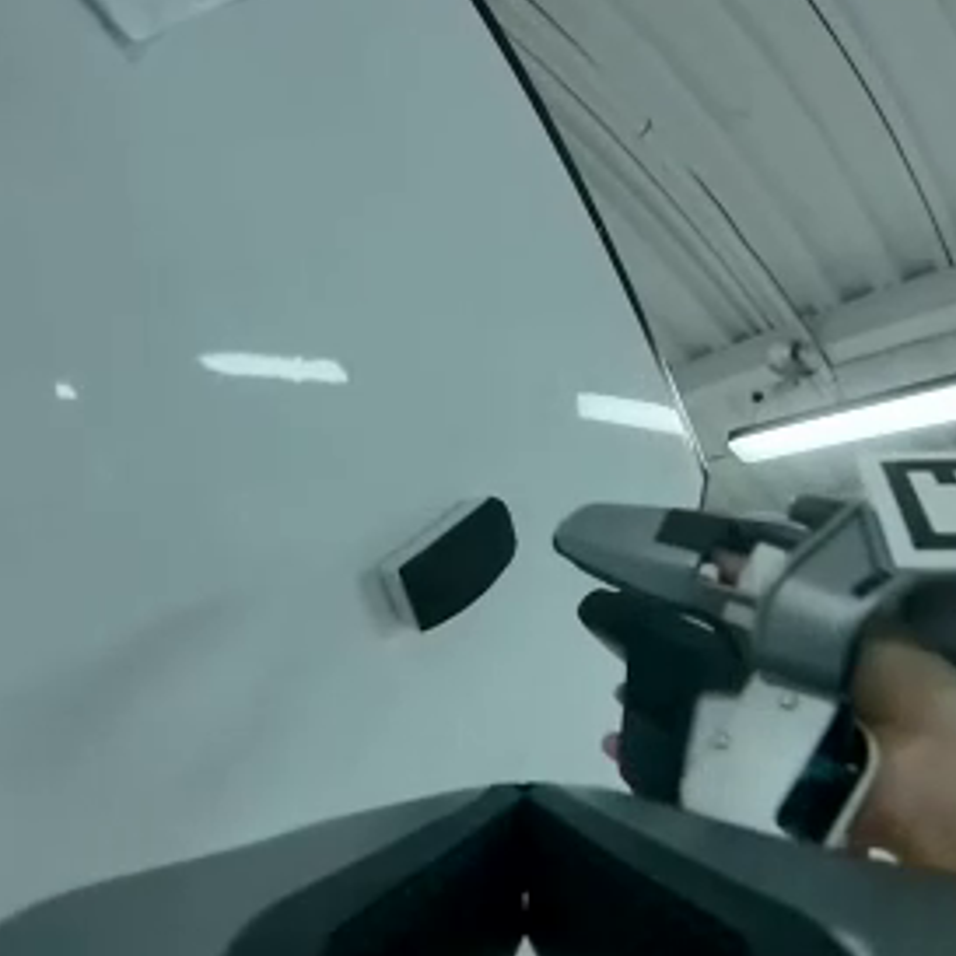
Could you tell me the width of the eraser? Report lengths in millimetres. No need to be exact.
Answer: About 59 millimeters
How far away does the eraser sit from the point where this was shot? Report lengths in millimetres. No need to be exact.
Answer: About 346 millimeters
